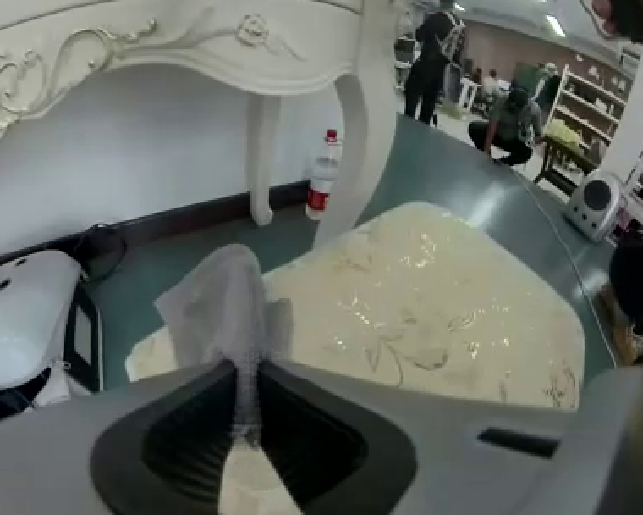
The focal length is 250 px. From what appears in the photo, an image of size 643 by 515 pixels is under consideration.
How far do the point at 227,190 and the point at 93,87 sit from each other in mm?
470

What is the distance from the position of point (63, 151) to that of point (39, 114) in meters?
0.469

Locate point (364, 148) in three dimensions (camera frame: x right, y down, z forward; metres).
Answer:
(0.068, -0.159, 0.368)

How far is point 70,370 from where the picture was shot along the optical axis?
0.891 feet

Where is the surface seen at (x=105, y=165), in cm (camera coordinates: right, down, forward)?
(-52.3, -23.2, 46.0)

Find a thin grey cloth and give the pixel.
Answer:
(217, 299)

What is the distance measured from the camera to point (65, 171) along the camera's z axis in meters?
0.397

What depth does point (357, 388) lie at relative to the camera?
0.087m

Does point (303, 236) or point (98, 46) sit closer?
point (98, 46)

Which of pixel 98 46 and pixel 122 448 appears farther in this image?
pixel 98 46

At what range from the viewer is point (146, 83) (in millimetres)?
414

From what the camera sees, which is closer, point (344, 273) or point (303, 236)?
point (344, 273)

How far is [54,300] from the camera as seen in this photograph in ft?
0.945

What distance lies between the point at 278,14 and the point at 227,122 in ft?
1.651

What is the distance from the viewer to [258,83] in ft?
0.677

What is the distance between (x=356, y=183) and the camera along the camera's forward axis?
41.6 cm

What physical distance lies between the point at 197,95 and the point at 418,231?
59.3 centimetres

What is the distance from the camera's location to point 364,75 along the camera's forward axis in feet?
0.964
